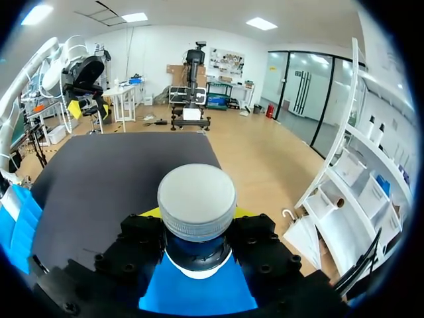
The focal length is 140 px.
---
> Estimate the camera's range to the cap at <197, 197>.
about 0.069 m
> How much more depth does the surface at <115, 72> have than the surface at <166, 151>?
about 2.428 m
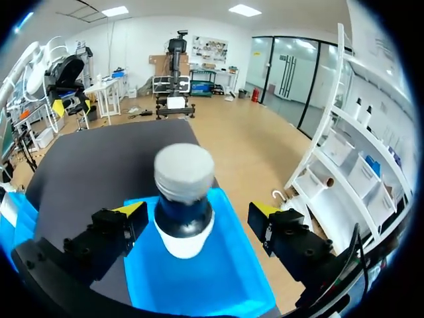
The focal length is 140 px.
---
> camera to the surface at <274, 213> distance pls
about 0.075 m
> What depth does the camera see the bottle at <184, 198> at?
about 0.085 m
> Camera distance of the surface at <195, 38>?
about 2.941 m
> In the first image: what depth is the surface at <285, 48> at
about 2.673 m
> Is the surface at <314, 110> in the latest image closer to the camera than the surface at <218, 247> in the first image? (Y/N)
N
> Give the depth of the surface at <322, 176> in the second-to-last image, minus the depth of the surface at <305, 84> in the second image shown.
-1.304 m
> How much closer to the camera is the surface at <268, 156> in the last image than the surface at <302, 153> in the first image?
0.454 m
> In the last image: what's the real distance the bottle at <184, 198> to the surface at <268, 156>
about 1.860 m
